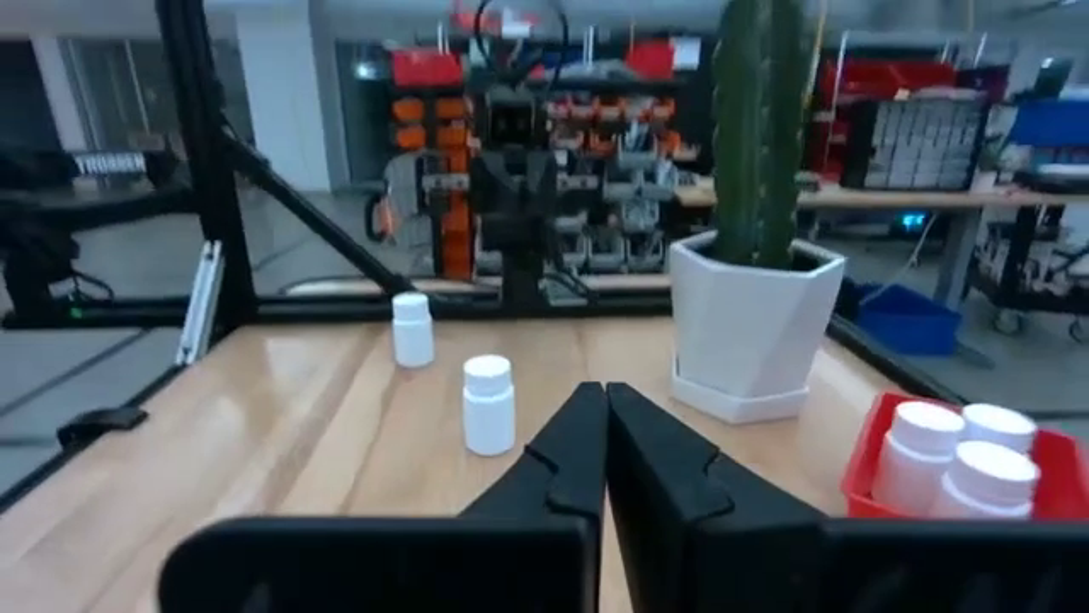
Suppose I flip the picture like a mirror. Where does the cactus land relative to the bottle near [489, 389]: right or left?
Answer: left
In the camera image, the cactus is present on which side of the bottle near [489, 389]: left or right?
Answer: right
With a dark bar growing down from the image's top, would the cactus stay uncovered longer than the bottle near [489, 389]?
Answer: no
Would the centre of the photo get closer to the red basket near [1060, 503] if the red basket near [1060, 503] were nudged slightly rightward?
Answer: no
